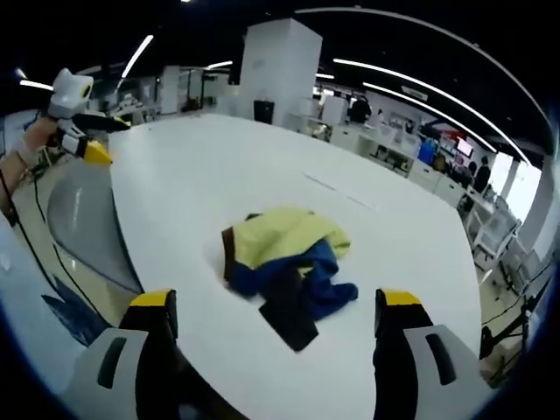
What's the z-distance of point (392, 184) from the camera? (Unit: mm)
751 mm

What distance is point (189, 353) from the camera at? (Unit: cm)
16.8 cm

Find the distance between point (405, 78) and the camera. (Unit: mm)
2939 mm

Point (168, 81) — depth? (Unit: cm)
422.1 cm

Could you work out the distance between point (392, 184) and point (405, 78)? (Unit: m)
4.834 m

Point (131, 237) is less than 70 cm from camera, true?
Yes

